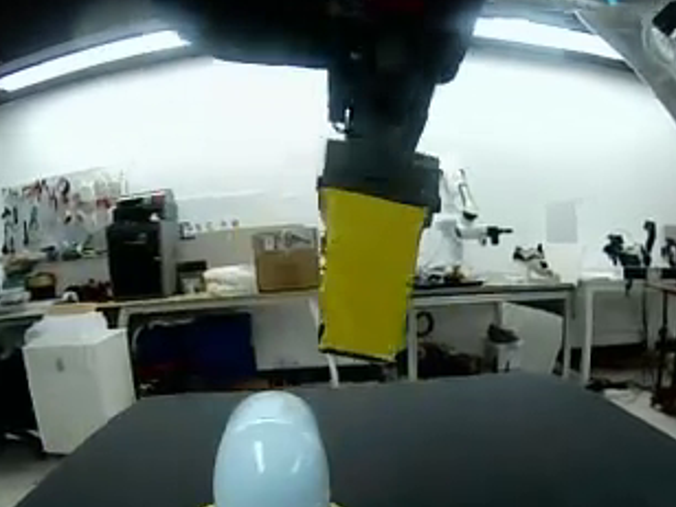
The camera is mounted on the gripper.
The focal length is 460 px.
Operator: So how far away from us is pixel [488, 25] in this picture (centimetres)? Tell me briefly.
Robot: From where the picture was taken, pixel [488, 25] is about 278.5 centimetres away.
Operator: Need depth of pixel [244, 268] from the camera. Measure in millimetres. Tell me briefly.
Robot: Seen from the camera, pixel [244, 268] lies at a depth of 2693 millimetres.
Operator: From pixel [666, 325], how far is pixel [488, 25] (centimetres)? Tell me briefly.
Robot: Measured point to point, pixel [666, 325] and pixel [488, 25] are 219.4 centimetres apart.
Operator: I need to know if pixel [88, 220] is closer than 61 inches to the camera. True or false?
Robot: false
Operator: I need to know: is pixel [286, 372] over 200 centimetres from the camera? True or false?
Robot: true
